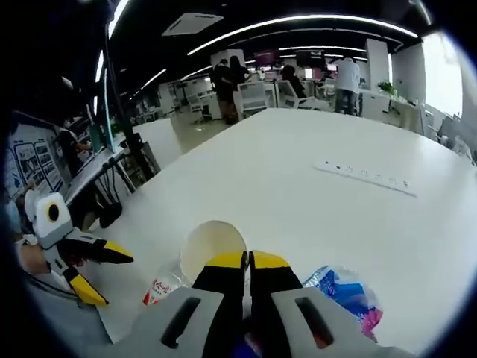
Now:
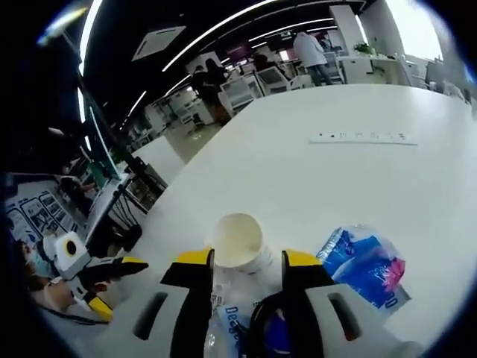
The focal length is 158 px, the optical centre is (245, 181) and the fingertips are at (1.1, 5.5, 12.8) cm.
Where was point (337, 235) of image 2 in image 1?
[323, 273]
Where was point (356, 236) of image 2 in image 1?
[341, 279]
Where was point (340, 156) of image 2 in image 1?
[341, 190]
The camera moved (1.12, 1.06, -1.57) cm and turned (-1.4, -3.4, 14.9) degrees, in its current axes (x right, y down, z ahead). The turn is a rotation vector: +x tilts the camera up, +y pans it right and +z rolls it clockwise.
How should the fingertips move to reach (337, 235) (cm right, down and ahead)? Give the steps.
Match in image 1: (323, 273)
Lens distortion: too large to triangulate
Estimated depth ≈ 15.8 cm
Right of the camera ≈ 11.0 cm
Down from the camera ≈ 6.4 cm
Offset = (right, down, depth) - fingertips = (11.0, 6.4, 15.8) - (1.1, 5.5, 12.8) = (9.9, 0.9, 3.0) cm
Between the fingers? no
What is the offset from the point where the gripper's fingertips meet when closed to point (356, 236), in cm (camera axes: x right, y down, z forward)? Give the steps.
Match in image 1: (341, 279)
Lens distortion: too large to triangulate
Estimated depth ≈ 13.5 cm
Right of the camera ≈ 12.2 cm
Down from the camera ≈ 6.1 cm
Offset = (right, down, depth) - fingertips = (12.2, 6.1, 13.5) - (1.1, 5.5, 12.8) = (11.1, 0.6, 0.7) cm
Between the fingers? no
